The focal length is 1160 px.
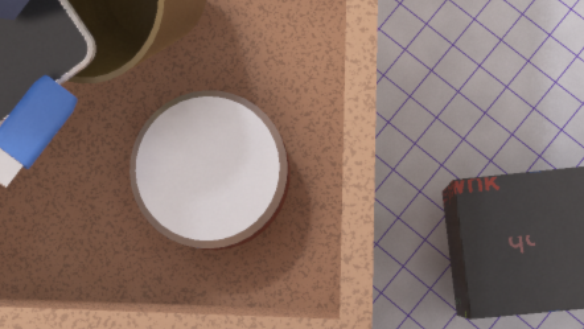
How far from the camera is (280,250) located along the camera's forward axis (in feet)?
2.111

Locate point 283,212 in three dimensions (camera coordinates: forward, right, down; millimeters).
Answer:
(645, -5, 26)

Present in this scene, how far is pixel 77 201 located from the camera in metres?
0.652

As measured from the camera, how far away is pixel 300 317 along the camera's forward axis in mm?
473

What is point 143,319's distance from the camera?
0.476m

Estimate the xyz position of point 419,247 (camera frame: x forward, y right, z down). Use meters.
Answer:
(0.643, 0.070, 0.046)

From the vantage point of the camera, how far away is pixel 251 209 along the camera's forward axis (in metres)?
0.611

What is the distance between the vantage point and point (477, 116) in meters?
0.648

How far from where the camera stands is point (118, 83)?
0.658m

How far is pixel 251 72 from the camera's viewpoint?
65.5 centimetres

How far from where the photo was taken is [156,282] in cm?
64.5
